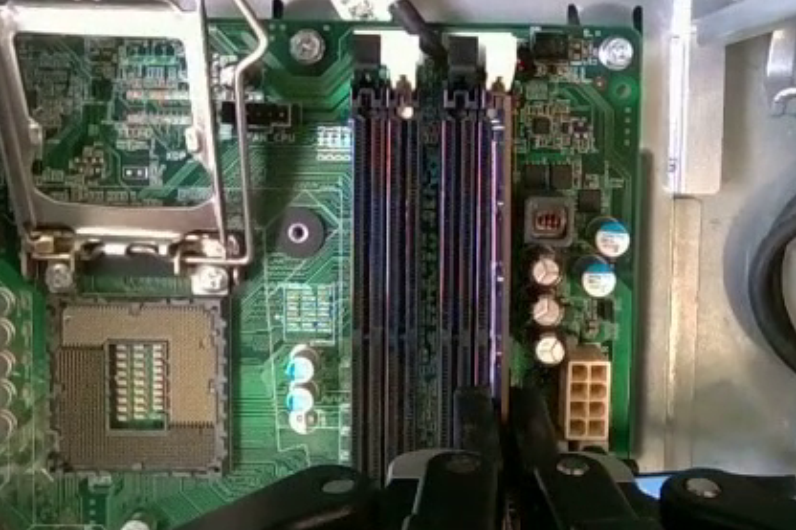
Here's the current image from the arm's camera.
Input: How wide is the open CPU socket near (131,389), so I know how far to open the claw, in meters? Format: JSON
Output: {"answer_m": 0.040}
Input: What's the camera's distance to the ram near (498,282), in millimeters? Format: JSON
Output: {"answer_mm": 164}
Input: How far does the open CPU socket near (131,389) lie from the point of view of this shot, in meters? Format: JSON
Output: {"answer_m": 0.178}
